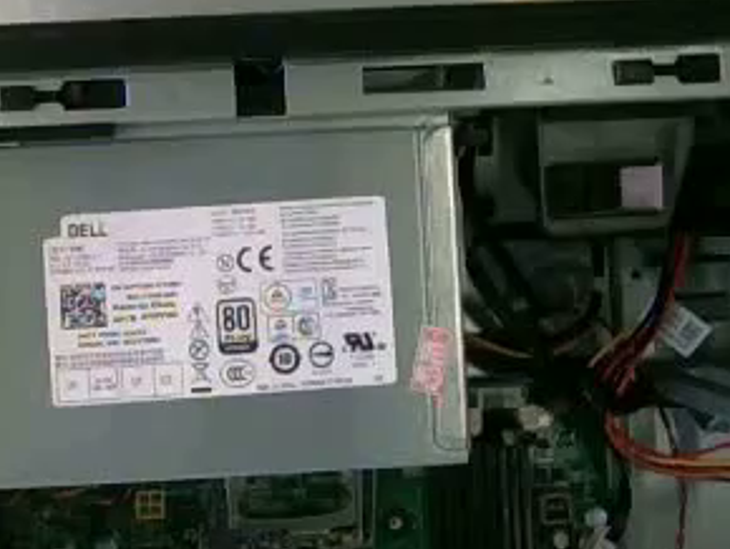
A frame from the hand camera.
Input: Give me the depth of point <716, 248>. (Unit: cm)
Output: 34.1 centimetres.
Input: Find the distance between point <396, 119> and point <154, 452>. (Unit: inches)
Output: 3.6 inches.
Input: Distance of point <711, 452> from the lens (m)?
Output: 0.375 metres.
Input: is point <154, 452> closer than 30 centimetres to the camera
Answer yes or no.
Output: Yes.
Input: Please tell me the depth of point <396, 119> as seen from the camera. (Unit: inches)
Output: 8.9 inches.
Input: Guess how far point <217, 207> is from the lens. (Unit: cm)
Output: 22.0 centimetres.
